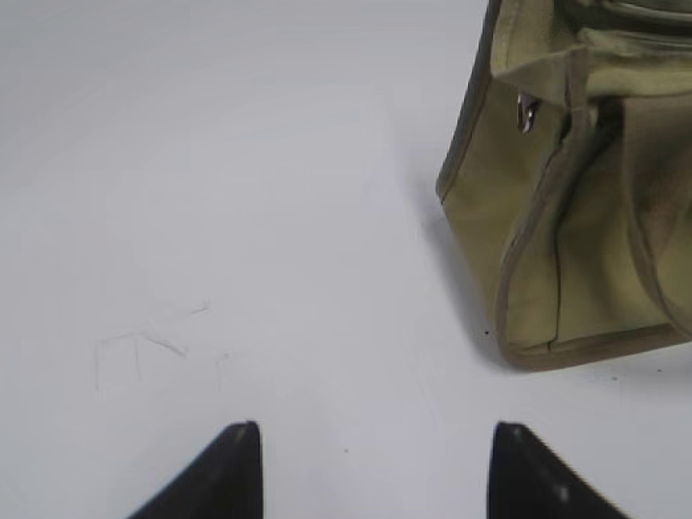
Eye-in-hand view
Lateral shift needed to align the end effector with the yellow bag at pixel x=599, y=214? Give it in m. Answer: right by 0.116 m
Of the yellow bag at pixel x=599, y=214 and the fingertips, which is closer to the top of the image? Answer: the yellow bag at pixel x=599, y=214
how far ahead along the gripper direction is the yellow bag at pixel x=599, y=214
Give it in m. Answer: 0.219 m
